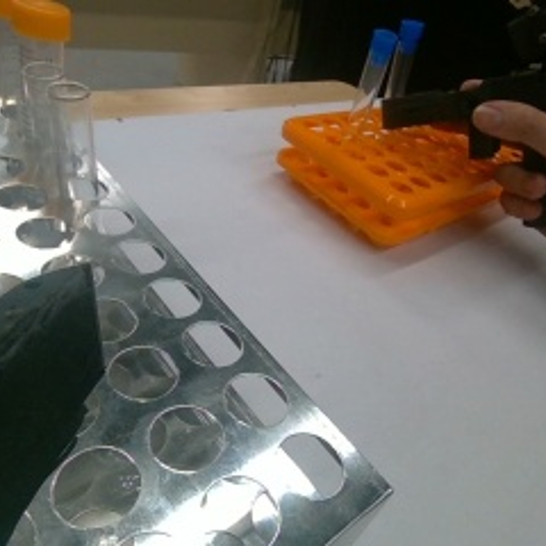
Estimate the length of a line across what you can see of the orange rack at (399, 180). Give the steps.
Real size ≈ 16.6 cm
Edge pixels: (281, 150), (480, 206)
Size in the image = sqrt((480 - 281)^2 + (206 - 150)^2) = 207 px
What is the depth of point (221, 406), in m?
0.137
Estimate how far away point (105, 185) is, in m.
0.204
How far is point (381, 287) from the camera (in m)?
0.323
